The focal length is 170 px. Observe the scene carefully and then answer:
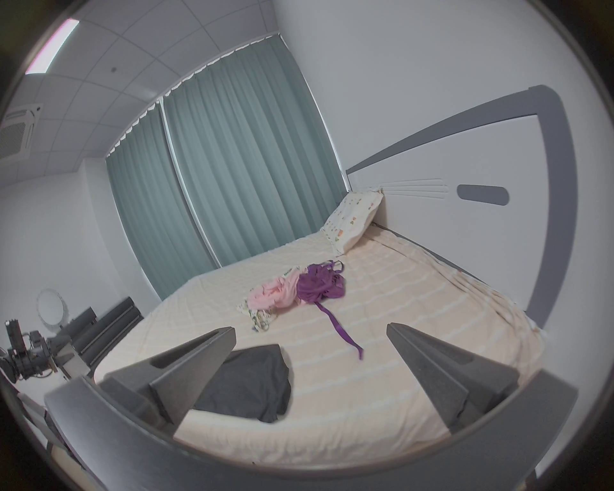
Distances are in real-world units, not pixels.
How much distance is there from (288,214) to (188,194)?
1.29 metres

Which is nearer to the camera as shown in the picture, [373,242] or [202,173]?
[373,242]

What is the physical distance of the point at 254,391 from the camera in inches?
12.00

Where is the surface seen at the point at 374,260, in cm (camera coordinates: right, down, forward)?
(31.3, 6.3, 72.3)

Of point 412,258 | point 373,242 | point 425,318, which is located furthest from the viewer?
point 373,242

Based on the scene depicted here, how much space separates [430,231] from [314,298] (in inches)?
19.55

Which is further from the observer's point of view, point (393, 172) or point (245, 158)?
point (245, 158)

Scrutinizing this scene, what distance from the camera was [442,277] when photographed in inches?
17.36

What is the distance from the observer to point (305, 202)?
180.2 centimetres

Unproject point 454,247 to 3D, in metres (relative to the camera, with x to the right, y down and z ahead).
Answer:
(0.465, 0.005, 0.415)

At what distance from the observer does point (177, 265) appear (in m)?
2.03

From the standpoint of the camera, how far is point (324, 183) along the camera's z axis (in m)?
1.74

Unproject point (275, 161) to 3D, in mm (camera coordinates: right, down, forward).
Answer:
(-332, -911, 1650)

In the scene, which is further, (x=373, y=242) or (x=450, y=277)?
(x=373, y=242)

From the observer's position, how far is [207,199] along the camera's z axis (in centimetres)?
175.9

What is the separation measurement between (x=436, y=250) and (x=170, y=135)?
109.81 inches

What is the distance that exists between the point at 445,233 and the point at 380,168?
478 mm

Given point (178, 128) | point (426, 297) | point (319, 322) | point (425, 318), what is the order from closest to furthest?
point (425, 318) < point (426, 297) < point (319, 322) < point (178, 128)

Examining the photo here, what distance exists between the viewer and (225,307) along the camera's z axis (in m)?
0.80

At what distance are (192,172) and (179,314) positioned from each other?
1.62 meters

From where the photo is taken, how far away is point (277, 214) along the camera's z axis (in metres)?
1.83

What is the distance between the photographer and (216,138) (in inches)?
60.67

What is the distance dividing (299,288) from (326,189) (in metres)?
1.41
